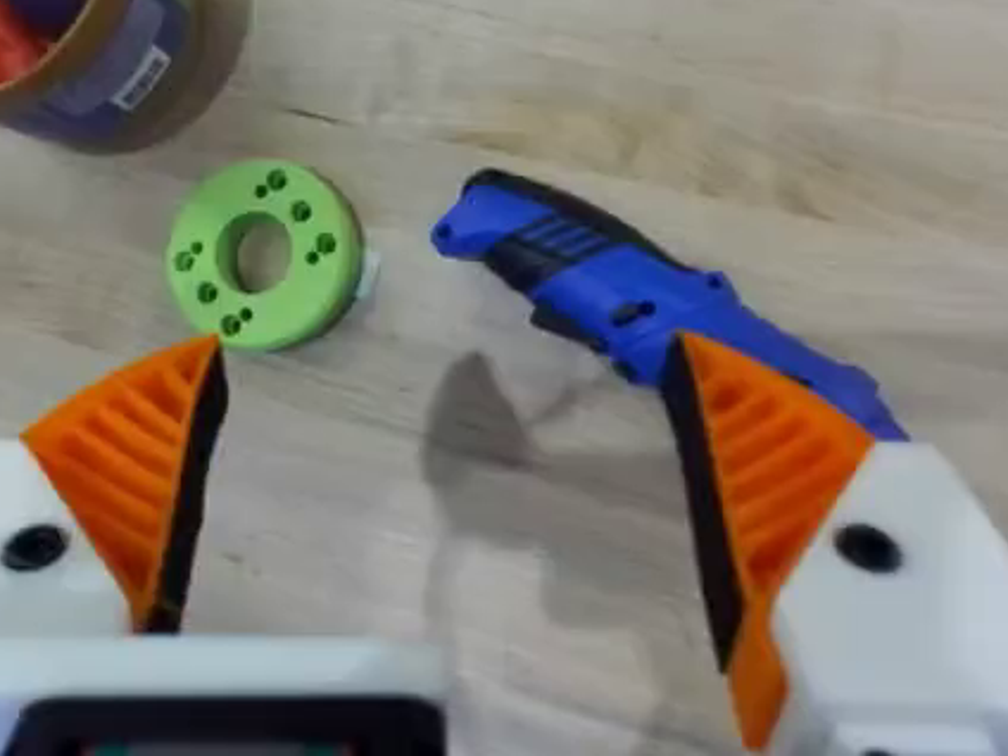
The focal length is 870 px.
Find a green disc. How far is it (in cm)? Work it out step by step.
Pixel: (262, 189)
Edge pixels: (177, 298), (351, 211)
Span in pixels = √((351 - 177)² + (298 - 211)²) = 195 px
Physical span ≈ 9.0 cm
Distance from the camera = focal length · physical span / span in pixels = 870 · 9.0 / 195 = 40.2 cm
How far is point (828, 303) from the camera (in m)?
0.362
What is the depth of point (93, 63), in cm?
35.4
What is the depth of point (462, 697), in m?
0.377
